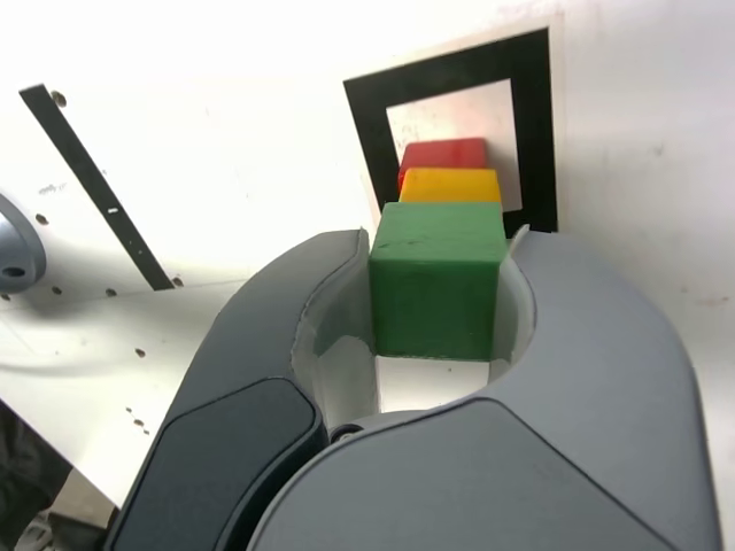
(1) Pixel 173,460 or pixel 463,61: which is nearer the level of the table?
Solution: Pixel 463,61.
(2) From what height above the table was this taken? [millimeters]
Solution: 234 millimeters.
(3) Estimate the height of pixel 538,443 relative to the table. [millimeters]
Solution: 198 millimeters.
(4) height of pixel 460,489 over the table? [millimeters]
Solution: 205 millimeters.
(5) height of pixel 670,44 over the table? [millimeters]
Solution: 0 millimeters.
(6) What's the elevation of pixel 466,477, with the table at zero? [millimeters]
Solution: 203 millimeters.
